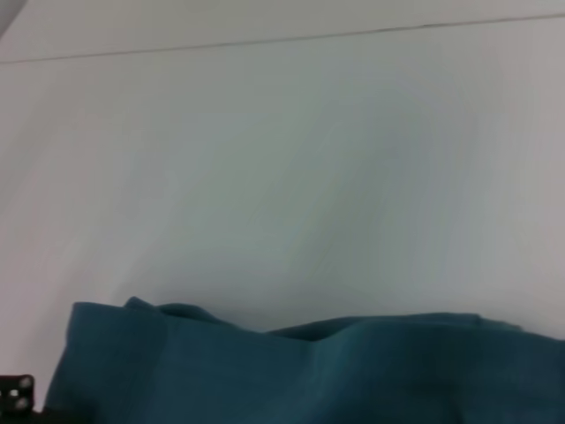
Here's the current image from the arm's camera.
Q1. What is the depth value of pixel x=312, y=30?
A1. 404 millimeters or so.

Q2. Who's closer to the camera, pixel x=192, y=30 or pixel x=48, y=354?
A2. Pixel x=48, y=354, by the look of it.

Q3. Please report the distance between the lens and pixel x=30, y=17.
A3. 694 millimeters from the camera.

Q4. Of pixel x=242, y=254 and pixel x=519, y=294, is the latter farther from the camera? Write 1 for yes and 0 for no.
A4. 0

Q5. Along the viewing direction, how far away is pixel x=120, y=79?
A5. Somewhere near 502 millimeters.

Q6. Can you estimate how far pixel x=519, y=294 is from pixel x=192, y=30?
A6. Somewhere around 371 millimeters.

